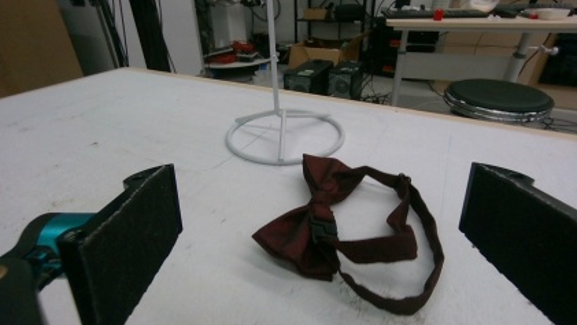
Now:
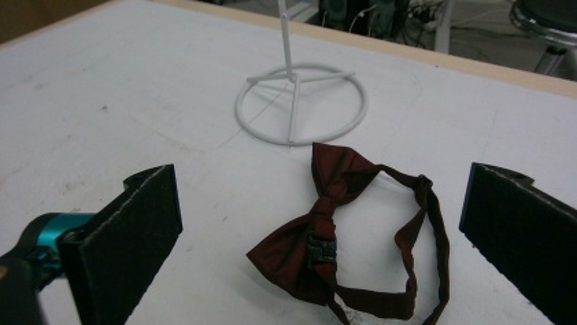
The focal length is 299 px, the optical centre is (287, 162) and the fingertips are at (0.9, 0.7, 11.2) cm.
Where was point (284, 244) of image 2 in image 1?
[287, 228]
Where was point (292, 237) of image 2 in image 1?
[294, 223]
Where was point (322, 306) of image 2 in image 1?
[329, 282]
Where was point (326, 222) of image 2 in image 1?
[324, 209]
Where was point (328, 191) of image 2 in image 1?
[322, 187]
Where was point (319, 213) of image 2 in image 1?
[317, 202]
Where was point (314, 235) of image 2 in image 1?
[315, 216]
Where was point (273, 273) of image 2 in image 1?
[280, 248]
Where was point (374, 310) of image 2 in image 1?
[382, 258]
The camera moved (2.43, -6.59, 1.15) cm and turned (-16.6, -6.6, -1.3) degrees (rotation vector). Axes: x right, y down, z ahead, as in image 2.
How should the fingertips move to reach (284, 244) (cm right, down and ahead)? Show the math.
Same point in image 1: (287, 228)
Lens distortion: small
Without the rotation = (287, 228) rotated by (16.6, 6.6, 1.3) degrees = (321, 141)
Shift in y = 141 - 244 = -103 px
Pixels from centre = 141 - 162 = -21 px
Depth = (focal length · move down - pixels from centre · move ahead) / shift = (299 · (-6.59) - (-21) · 1.15) / (-103) = (-1970.41 - (-24.15)) / (-103) = -1946.26 / (-103) = 18.9 cm
Right of the camera = (x - centre x) · depth / focal length = (284 - 287) · 18.9 / 299 = -0.2 cm
Down from the camera = (y - centre y) · depth / focal length = (244 - 162) · 18.9 / 299 = 5.2 cm
Offset = (right, down, depth) - fingertips = (-0.2, 5.2, 18.9) - (0.9, 0.7, 11.2) = (-1.1, 4.5, 7.7) cm
Between the fingers? no
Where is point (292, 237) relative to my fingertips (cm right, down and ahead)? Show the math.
Same point in image 1: (294, 223)
Lens distortion: small
Without the rotation = (294, 223) rotated by (16.6, 6.6, 1.3) degrees = (328, 136)
Shift in y = 136 - 237 = -101 px
Pixels from centre = 136 - 162 = -26 px
Depth = (focal length · move down - pixels from centre · move ahead) / shift = (299 · (-6.59) - (-26) · 1.15) / (-101) = (-1970.41 - (-29.9)) / (-101) = -1940.51 / (-101) = 19.2 cm
Right of the camera = (x - centre x) · depth / focal length = (292 - 287) · 19.2 / 299 = 0.3 cm
Down from the camera = (y - centre y) · depth / focal length = (237 - 162) · 19.2 / 299 = 4.8 cm
Offset = (right, down, depth) - fingertips = (0.3, 4.8, 19.2) - (0.9, 0.7, 11.2) = (-0.6, 4.1, 8.0) cm
Between the fingers? no
